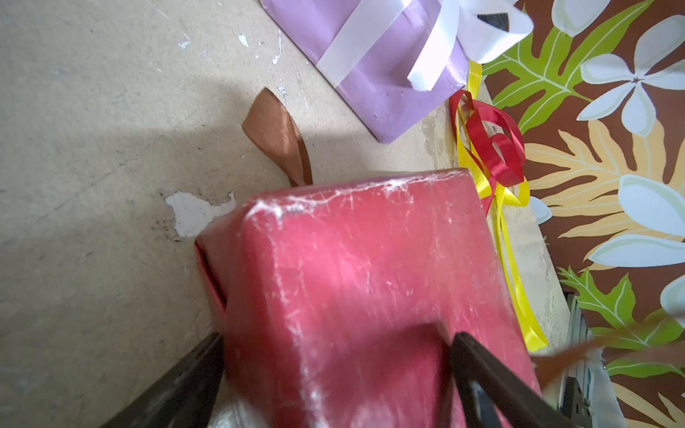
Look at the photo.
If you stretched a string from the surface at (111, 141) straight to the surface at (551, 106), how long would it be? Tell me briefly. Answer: Estimated: 63.8 cm.
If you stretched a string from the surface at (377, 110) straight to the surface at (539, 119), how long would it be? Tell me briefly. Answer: Estimated: 47.8 cm.
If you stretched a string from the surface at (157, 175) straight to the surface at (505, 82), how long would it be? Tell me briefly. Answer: Estimated: 62.5 cm.
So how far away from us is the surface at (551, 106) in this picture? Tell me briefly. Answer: Looks like 46.0 cm.
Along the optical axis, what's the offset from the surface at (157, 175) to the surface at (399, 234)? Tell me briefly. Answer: Something like -2.3 cm.
